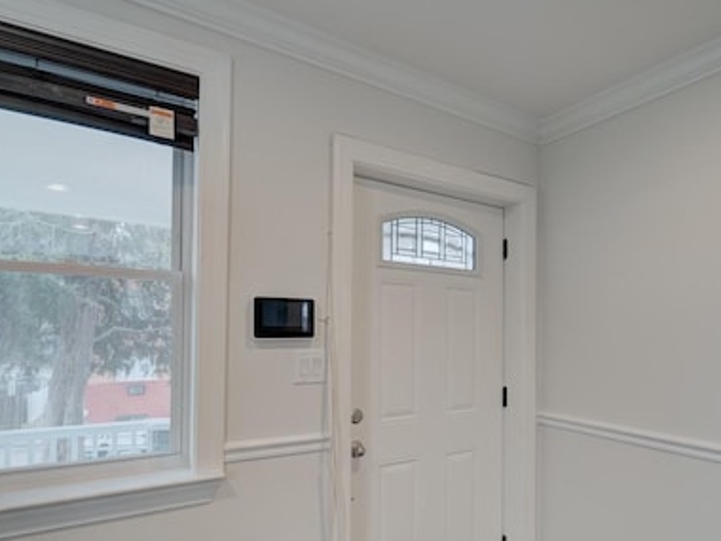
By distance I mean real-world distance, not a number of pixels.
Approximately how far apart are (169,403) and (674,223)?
2.13 m

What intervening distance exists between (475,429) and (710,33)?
2.02 m

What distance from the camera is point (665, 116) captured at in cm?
192

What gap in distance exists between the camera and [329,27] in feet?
6.64

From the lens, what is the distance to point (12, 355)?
5.52 feet

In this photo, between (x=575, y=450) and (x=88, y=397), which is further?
(x=575, y=450)

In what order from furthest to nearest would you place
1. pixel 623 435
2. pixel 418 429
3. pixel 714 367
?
1. pixel 418 429
2. pixel 623 435
3. pixel 714 367

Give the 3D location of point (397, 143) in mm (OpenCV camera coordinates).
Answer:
(197, -556, 2208)

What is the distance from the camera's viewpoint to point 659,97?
1.96 meters

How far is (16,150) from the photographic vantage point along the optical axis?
1.78 metres

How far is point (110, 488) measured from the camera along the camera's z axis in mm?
1627

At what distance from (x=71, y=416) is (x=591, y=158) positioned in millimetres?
2404

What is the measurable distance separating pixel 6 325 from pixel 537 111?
238 cm

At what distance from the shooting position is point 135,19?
1.87 metres

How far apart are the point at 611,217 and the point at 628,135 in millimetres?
377

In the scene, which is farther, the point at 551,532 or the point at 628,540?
the point at 551,532

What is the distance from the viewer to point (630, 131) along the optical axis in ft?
6.79

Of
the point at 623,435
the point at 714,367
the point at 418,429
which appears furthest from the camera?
the point at 418,429

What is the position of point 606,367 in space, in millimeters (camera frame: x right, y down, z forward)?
(1181, 461, 2021)

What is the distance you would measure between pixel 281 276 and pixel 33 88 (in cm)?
88

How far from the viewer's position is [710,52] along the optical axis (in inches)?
68.2

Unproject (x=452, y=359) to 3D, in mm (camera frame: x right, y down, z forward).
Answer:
(490, 467, 2343)

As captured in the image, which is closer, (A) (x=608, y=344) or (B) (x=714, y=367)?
(B) (x=714, y=367)
